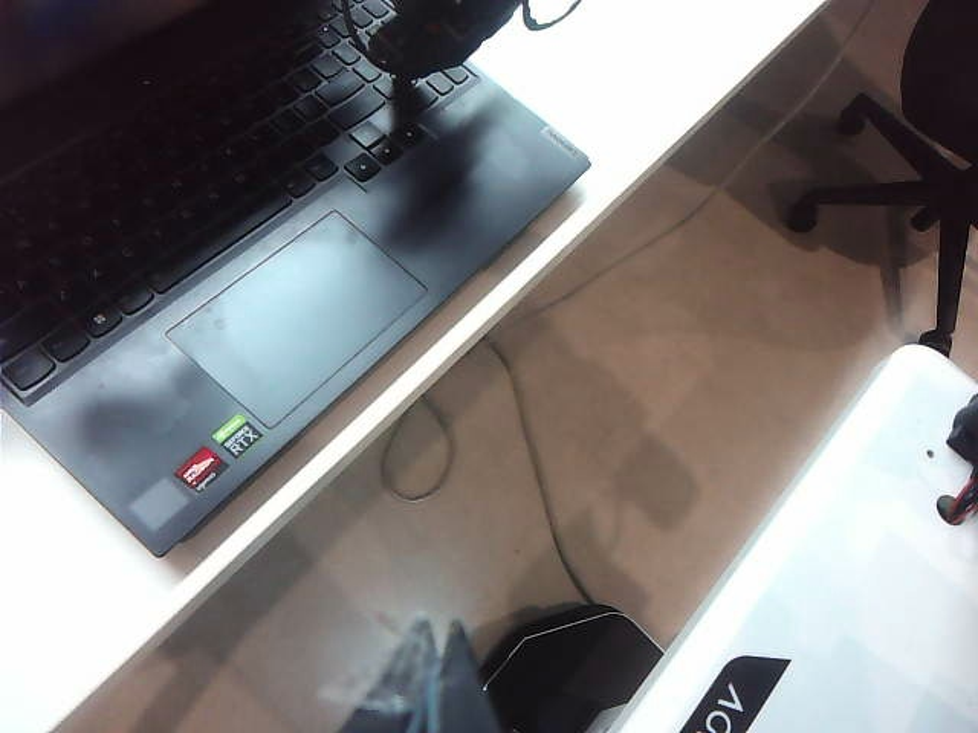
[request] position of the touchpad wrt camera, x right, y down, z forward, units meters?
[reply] (-0.119, -0.021, 0.377)
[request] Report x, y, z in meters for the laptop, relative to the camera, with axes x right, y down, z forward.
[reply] (-0.153, -0.089, 0.400)
